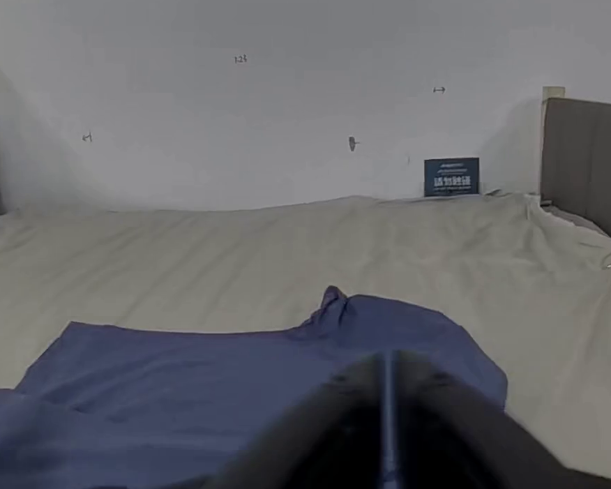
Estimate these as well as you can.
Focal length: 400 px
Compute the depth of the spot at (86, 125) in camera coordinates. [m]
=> About 1.308 m from the camera.
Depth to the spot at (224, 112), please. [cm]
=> 120.2 cm from the camera.
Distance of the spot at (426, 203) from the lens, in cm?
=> I'd estimate 107.5 cm.
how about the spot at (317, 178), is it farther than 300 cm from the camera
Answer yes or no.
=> No.
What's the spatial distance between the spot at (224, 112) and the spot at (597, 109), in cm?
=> They're about 104.9 cm apart.
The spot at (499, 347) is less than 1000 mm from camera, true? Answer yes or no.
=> Yes.
